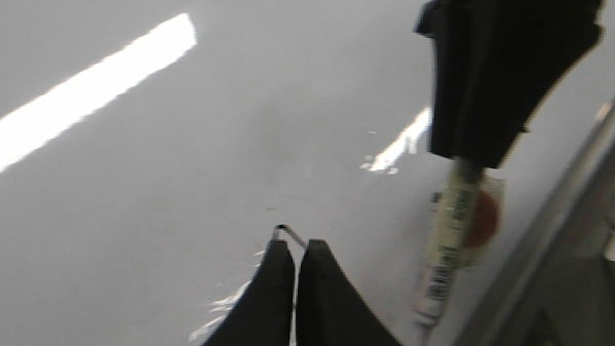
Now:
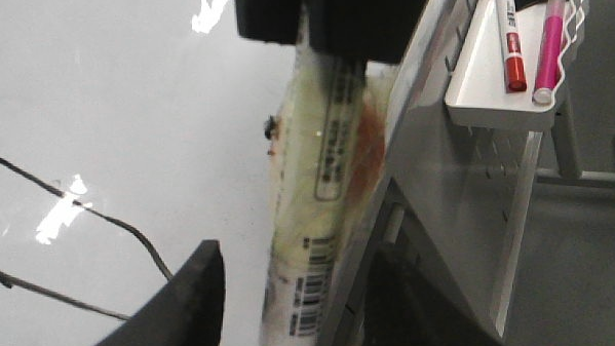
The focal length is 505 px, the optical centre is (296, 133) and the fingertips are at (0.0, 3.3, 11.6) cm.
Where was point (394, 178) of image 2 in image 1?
[545, 311]
